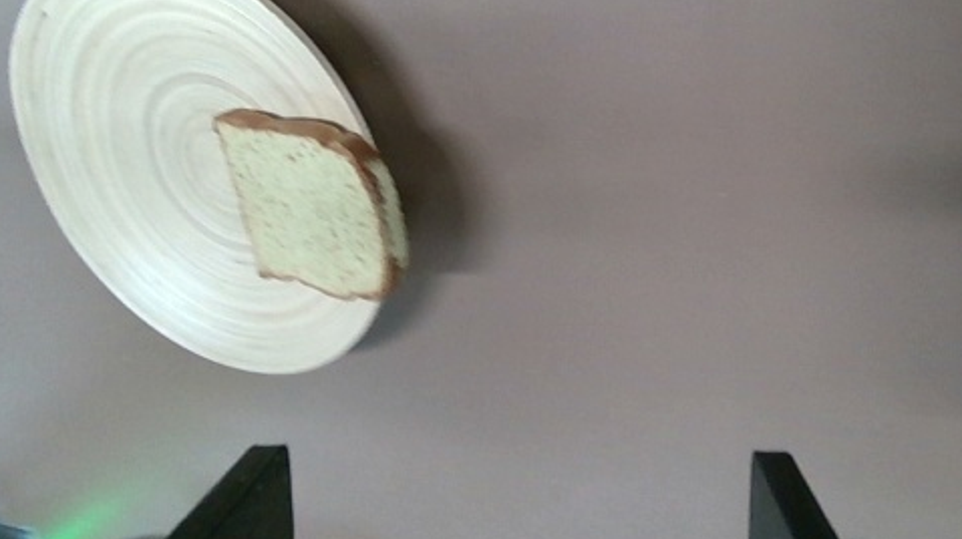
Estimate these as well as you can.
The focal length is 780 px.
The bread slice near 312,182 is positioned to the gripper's left.
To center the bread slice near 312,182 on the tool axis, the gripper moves 14.0 centimeters left and 2.8 centimeters up.
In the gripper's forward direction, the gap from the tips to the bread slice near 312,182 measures 29.2 centimeters.
